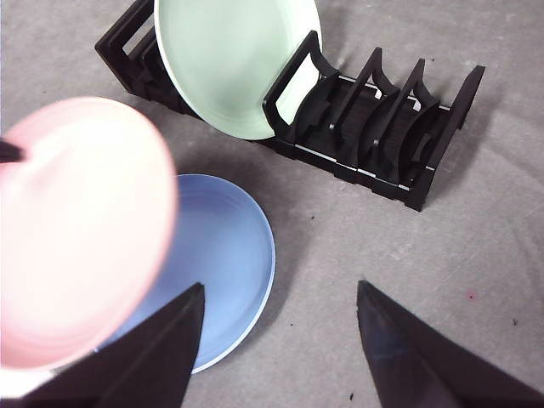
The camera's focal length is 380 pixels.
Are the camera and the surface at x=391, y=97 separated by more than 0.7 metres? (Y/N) N
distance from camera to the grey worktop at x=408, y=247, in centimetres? 36.1 centimetres
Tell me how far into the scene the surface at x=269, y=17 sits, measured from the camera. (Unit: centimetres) 41.6 centimetres
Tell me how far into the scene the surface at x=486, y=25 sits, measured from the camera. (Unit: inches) 18.1 inches
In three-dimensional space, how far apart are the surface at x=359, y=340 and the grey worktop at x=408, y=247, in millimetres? 97 millimetres
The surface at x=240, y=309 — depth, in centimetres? 35.7 centimetres
